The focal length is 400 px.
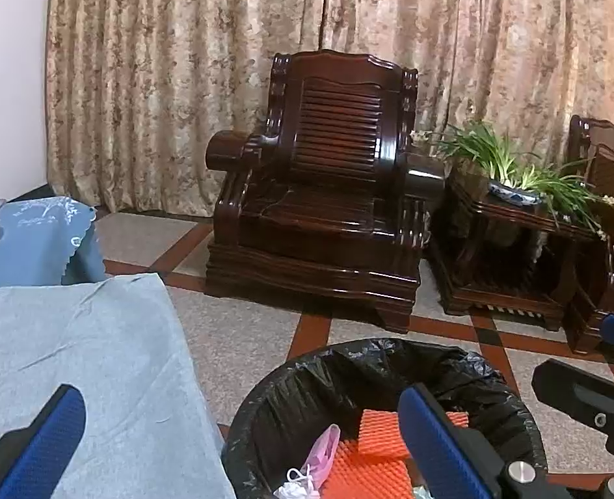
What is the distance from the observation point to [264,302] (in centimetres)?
155.4

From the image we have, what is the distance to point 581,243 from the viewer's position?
1.498 m

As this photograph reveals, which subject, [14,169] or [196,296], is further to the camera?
[14,169]

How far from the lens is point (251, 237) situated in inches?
56.84

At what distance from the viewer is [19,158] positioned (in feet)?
6.578

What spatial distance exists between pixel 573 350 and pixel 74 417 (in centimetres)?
188.7

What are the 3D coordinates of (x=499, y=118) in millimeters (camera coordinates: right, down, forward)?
(1017, -683, 1837)

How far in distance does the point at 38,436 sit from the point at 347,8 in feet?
6.963

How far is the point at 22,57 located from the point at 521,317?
10.275 ft

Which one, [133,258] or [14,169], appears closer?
[133,258]

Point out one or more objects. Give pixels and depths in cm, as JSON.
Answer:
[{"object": "armchair", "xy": [324, 194], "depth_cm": 177.4}, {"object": "plant", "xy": [502, 163], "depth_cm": 155.8}]

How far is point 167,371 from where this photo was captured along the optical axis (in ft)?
1.394

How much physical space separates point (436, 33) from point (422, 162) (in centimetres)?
96.4

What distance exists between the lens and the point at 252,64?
1.964 metres

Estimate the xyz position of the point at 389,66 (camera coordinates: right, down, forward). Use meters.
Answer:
(0.427, -0.888, 1.779)

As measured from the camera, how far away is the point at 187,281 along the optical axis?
64.66 inches

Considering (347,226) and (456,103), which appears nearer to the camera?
(347,226)

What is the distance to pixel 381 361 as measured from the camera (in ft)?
1.625
